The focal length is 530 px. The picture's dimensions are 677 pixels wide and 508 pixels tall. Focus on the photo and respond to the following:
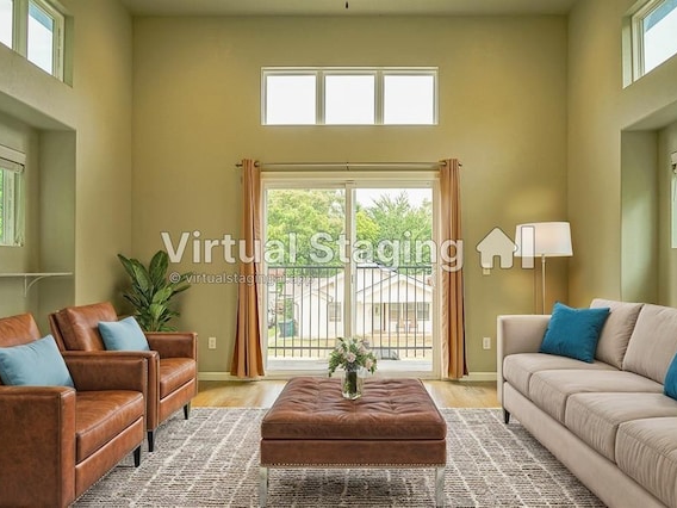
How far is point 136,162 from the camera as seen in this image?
5.66m

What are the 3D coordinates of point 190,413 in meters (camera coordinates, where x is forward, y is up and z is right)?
(4.34, -1.30, -1.21)

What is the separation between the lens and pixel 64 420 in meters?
2.36

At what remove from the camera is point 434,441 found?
8.63 ft

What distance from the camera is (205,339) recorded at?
5.62 metres

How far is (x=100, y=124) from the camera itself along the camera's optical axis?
4.97 metres

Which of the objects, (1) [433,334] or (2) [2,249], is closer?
(2) [2,249]

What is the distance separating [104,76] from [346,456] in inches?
167

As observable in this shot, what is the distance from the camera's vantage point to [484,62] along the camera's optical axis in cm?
553

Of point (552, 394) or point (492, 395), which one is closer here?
point (552, 394)

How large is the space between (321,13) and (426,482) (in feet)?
15.1

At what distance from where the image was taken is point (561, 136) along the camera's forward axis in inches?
217

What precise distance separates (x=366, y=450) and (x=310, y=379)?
1006 millimetres

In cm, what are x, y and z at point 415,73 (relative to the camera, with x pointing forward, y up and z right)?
(562, 193, 82)

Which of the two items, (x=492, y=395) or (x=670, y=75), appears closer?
(x=670, y=75)

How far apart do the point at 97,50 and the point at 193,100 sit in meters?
1.04

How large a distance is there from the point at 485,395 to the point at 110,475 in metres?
3.29

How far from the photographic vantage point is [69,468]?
2388mm

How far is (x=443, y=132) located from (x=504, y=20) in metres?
1.35

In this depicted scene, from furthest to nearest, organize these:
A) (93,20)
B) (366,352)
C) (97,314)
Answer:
1. (93,20)
2. (97,314)
3. (366,352)

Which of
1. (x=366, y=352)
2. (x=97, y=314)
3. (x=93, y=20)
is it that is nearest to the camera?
(x=366, y=352)

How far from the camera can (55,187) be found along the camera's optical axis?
4.52 metres

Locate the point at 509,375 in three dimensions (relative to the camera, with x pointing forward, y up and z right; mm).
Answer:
(3991, -921, 1304)
